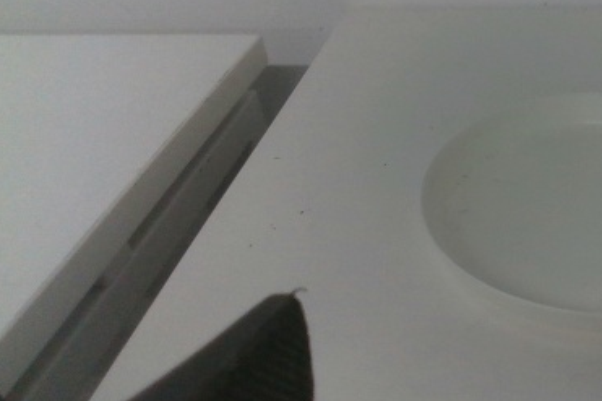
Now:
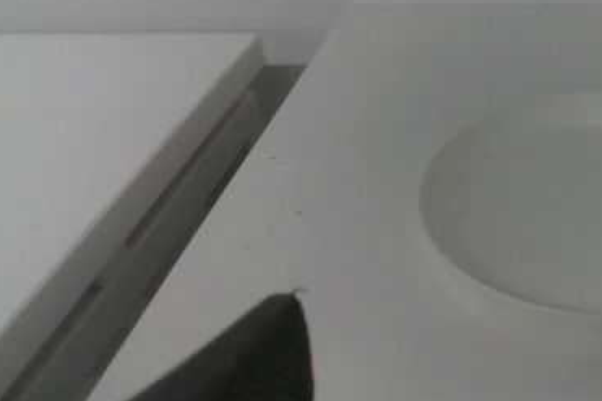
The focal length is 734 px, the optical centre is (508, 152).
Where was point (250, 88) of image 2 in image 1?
[253, 89]
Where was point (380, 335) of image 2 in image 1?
[381, 334]
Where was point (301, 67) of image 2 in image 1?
[303, 68]
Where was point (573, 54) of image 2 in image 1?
[574, 54]
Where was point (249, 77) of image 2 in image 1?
[251, 77]
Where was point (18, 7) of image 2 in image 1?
[22, 8]
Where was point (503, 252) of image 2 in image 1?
[504, 252]
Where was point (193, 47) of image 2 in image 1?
[196, 48]
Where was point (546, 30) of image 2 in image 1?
[547, 30]
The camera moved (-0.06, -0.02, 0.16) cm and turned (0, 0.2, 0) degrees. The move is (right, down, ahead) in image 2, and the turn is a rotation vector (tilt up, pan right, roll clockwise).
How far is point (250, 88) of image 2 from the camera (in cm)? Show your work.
Match in image 1: (253, 89)
Lens distortion: small
Without the rotation = (253, 89) rotated by (0, -0.2, 0) degrees = (250, 89)
Disparity in y = 89 - 88 = 1 px, too small to triangulate
Estimated depth ≈ 58.7 cm
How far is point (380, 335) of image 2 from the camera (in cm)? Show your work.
Match in image 1: (381, 334)
Lens distortion: small
Without the rotation = (381, 334) rotated by (0, -0.2, 0) degrees = (378, 334)
Disparity in x = 378 - 380 = -2 px, too small to triangulate
Estimated depth ≈ 31.9 cm
